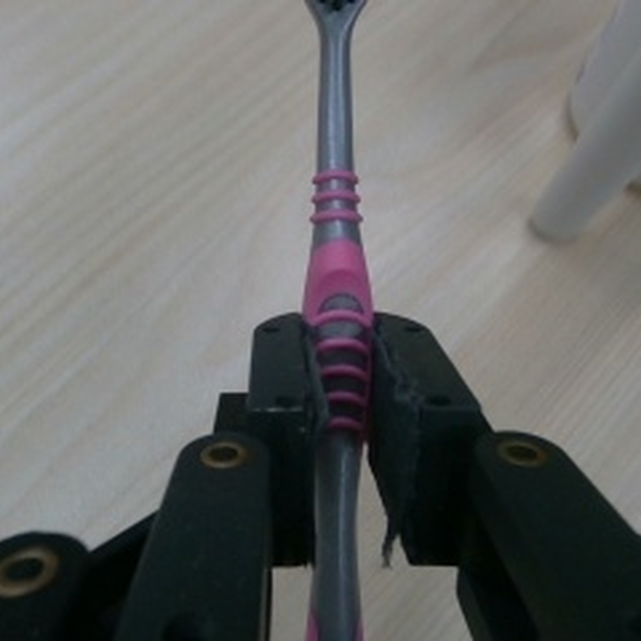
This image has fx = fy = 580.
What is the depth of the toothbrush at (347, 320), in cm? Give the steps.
Actual span: about 1.1 cm
Edges: (305, 320), (372, 320)
Span in pixels = 372 - 305 = 67 px
Distance = focal length * actual span / span in pixels = 580 * 1.1 / 67 = 9.5 cm
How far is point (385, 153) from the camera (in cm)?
21.9
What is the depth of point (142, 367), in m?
0.190
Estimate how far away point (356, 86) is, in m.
0.229
